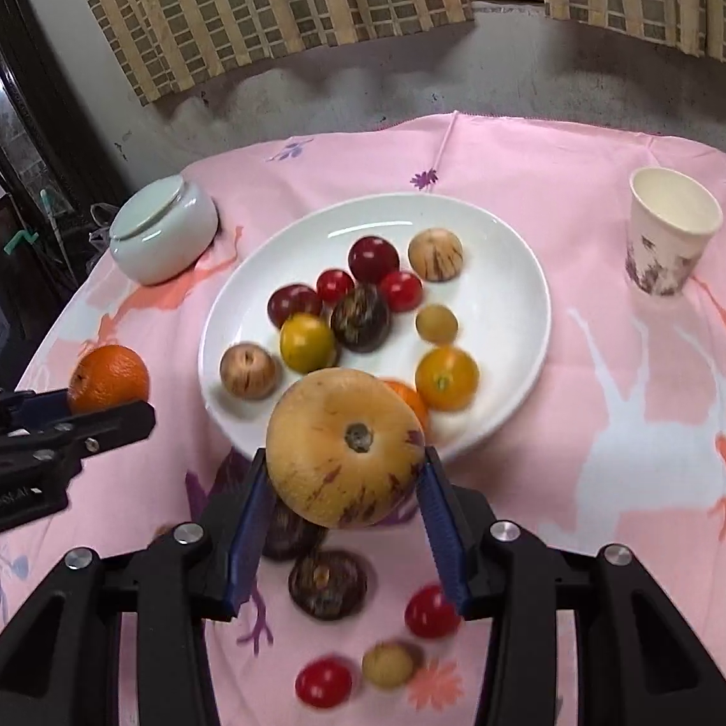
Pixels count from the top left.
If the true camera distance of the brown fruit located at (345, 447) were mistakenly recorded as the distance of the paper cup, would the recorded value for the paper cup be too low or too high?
too low
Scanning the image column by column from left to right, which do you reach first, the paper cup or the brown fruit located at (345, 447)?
the brown fruit
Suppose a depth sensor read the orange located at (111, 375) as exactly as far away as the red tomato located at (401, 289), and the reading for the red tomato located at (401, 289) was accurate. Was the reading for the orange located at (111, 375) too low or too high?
too high
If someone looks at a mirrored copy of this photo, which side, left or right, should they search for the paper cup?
left
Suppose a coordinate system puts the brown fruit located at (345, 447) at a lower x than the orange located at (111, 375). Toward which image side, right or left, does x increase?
left
